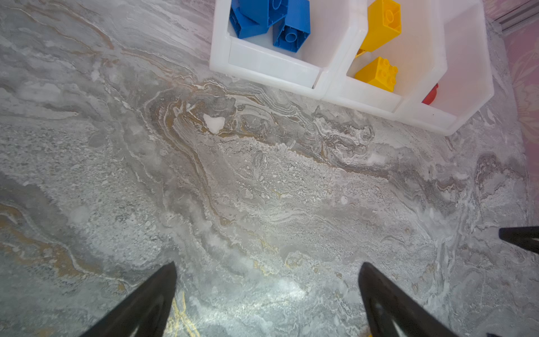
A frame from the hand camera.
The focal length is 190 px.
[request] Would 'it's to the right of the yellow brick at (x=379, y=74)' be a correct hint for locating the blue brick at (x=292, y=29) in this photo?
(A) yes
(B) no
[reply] (B) no
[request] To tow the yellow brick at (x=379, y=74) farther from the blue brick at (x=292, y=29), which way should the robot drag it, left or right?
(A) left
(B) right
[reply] (B) right
